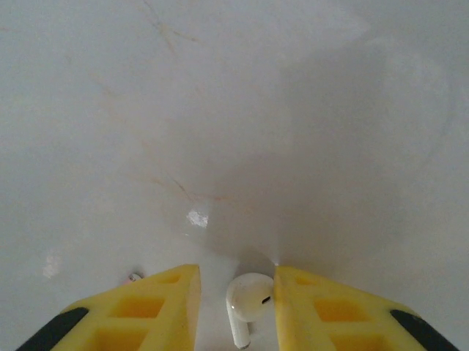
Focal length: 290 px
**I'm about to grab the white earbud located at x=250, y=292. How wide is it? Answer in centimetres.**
Probably around 1.4 cm.

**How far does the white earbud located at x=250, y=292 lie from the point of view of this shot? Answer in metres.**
Depth: 0.099 m.

